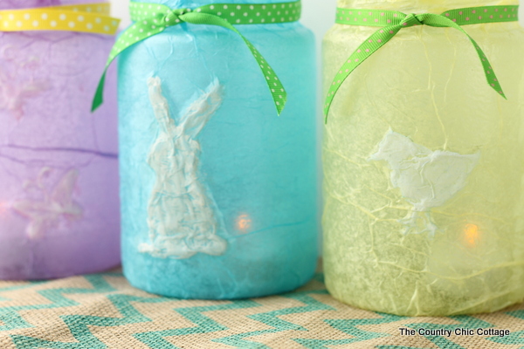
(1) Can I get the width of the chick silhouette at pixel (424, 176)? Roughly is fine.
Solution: 5 centimeters.
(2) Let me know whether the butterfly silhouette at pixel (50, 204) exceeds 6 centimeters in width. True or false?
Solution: False.
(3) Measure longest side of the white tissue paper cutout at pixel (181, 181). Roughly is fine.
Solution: 9 centimeters.
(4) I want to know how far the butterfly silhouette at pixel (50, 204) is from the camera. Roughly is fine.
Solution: 59 centimeters.
